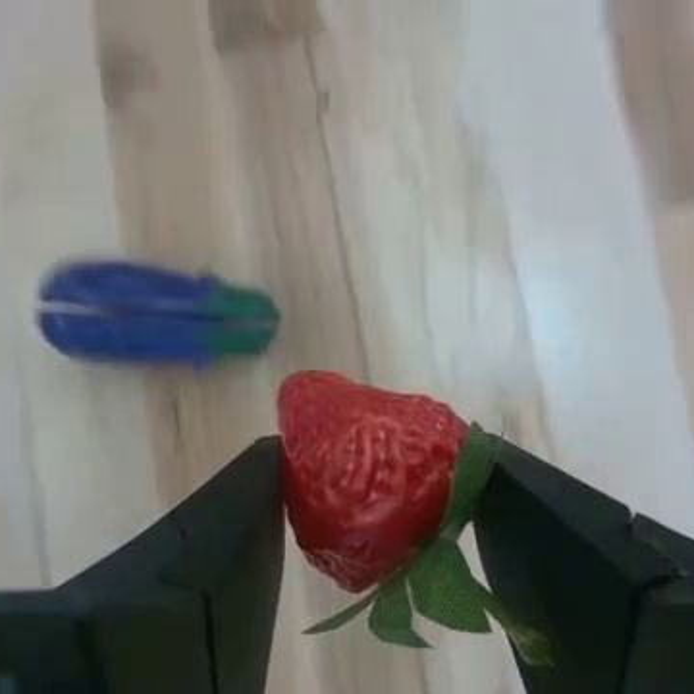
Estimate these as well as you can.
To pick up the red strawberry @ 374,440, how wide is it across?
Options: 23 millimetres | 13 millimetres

23 millimetres

